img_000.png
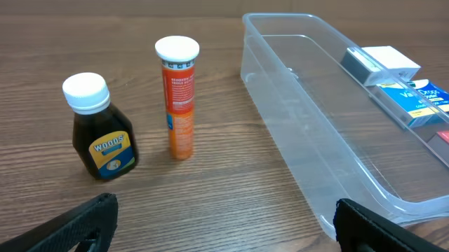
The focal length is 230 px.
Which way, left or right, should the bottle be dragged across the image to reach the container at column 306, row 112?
right

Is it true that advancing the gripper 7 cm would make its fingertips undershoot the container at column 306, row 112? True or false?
true

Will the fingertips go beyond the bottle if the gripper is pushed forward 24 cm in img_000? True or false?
true

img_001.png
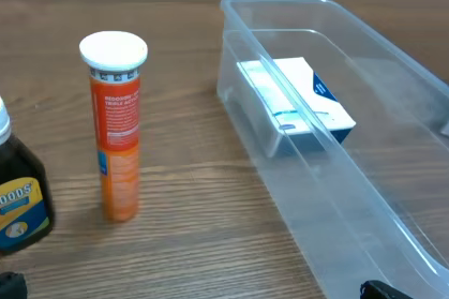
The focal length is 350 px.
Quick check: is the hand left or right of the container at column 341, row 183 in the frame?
left

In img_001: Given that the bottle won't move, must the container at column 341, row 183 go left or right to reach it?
left

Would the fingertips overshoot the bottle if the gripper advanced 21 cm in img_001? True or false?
true

